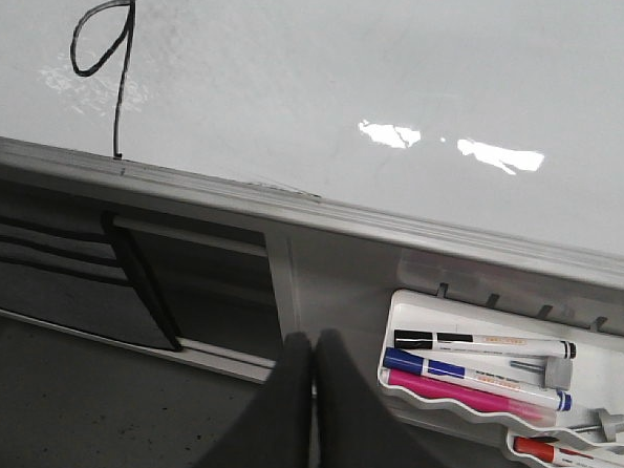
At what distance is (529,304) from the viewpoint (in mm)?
405

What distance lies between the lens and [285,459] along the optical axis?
0.07 m

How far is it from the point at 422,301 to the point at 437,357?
1.84 inches

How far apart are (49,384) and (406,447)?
4.175ft

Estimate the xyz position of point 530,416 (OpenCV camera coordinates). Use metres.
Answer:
(0.173, 0.144, 0.411)

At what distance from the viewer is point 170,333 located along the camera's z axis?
660 millimetres

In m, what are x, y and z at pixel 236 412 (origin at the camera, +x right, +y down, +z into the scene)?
(-0.160, 0.380, 1.099)

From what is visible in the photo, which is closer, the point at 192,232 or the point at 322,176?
the point at 322,176

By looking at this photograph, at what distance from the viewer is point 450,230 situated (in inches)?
11.97

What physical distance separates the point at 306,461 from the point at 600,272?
26.9cm

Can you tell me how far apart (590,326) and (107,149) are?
0.39 metres

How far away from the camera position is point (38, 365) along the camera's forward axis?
118.2cm

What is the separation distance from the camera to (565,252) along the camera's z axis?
29.1 centimetres

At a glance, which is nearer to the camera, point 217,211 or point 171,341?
point 217,211

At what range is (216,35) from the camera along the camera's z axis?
0.31 metres

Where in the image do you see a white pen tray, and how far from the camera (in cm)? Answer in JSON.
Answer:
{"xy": [414, 302], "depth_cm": 43.1}

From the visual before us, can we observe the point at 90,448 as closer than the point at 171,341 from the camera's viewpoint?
No

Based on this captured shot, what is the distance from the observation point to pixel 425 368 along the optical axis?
41.6 cm
